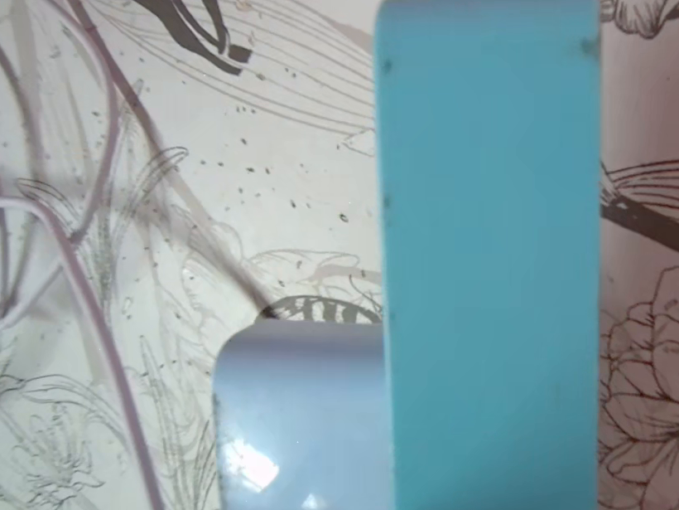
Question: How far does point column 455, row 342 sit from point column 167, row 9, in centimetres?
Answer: 18.1cm

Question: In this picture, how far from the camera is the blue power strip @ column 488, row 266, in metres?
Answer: 0.074m

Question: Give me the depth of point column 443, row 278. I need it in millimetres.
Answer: 77mm

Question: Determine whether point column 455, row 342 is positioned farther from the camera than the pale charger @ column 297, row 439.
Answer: No

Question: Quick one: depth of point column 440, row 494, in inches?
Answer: 3.2in

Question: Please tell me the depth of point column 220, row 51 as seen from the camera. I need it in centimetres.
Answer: 20.5cm

